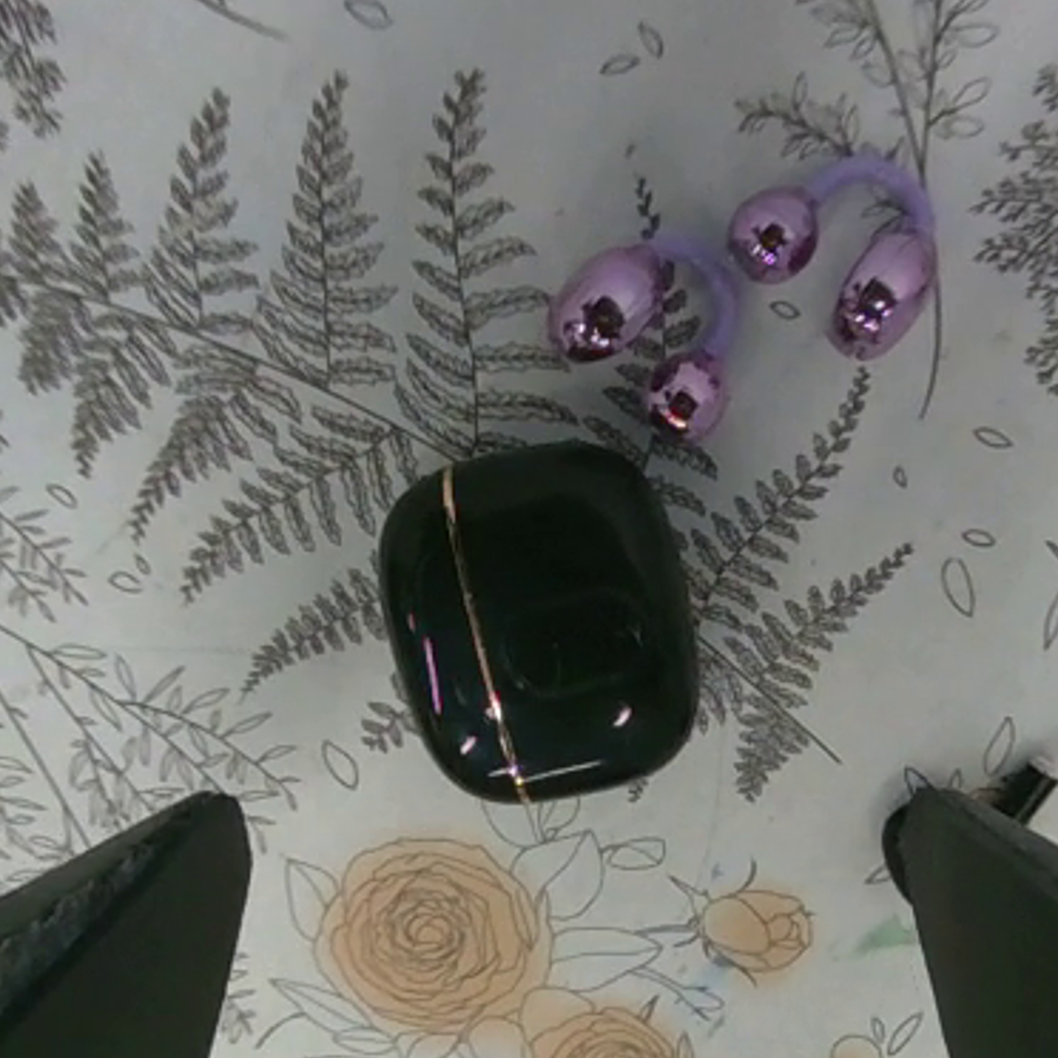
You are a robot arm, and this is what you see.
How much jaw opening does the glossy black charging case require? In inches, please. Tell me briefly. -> 1.7 inches
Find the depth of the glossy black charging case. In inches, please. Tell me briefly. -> It's 6.9 inches away.
